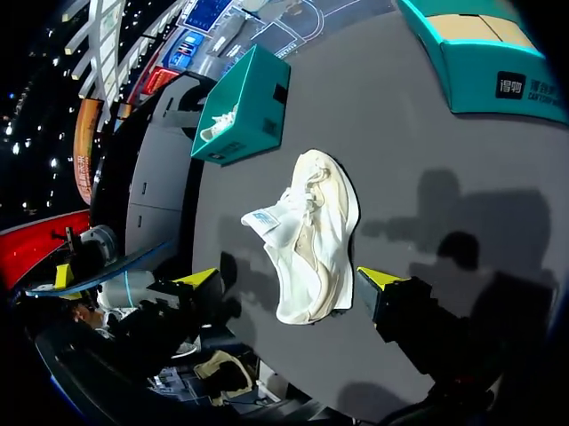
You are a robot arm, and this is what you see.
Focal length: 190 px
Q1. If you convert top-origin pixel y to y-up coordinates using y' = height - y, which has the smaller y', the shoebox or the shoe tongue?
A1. The shoe tongue.

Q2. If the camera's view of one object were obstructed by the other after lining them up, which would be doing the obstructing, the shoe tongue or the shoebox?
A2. The shoe tongue.

